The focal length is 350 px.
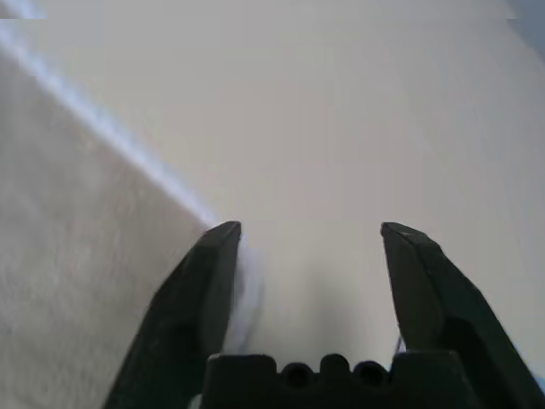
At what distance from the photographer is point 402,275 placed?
111 millimetres

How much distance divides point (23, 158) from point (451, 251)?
29.9 centimetres

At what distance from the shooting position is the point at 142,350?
74 mm

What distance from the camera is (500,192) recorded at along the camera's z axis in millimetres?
391

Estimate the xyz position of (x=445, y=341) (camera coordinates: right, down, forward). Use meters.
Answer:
(0.041, 0.033, 0.083)

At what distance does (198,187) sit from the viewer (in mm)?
190

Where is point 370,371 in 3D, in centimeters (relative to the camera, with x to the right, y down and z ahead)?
(1.8, 3.1, 6.5)

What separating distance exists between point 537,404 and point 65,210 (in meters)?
0.166

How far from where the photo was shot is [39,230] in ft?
0.466

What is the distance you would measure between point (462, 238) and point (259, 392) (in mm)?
300

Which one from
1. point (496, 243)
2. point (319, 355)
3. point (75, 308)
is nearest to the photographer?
point (75, 308)

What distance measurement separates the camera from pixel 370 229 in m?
0.249

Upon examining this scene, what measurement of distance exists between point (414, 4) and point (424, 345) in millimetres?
552

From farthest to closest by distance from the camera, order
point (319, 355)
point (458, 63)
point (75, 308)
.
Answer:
point (458, 63)
point (319, 355)
point (75, 308)

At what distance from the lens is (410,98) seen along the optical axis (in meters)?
0.370

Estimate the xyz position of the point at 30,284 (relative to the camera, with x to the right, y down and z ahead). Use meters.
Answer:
(-0.092, 0.031, 0.133)

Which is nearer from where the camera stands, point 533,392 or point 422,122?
point 533,392

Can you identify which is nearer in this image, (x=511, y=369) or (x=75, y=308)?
(x=511, y=369)

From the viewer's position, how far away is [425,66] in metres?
0.426

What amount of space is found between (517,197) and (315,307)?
0.346m

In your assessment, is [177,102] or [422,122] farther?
[422,122]

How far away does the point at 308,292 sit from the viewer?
0.653 feet

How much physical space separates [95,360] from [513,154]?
52.4cm
